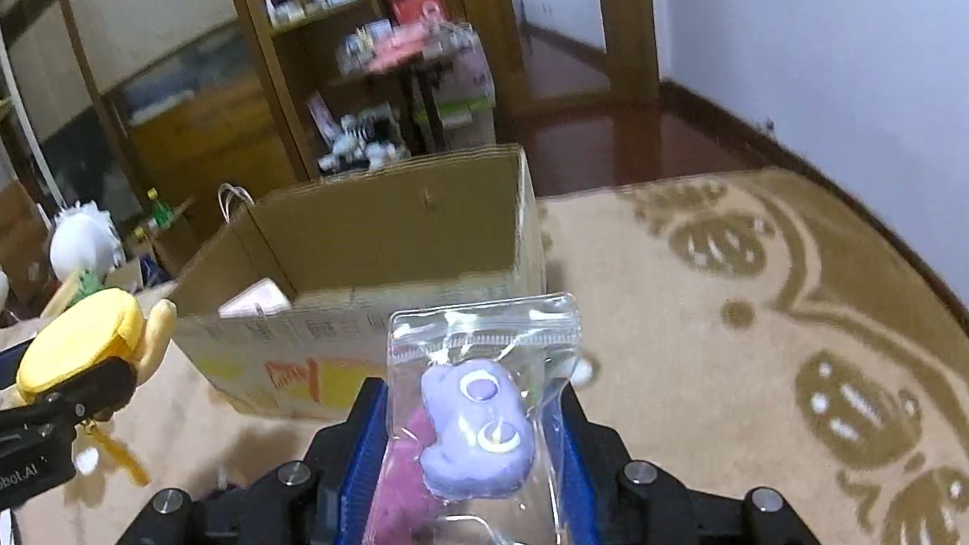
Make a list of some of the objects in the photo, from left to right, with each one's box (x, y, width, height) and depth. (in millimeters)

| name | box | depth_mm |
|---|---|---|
| cardboard box | [172, 146, 373, 273] | 363 |
| purple toy | [420, 359, 115, 141] | 98 |

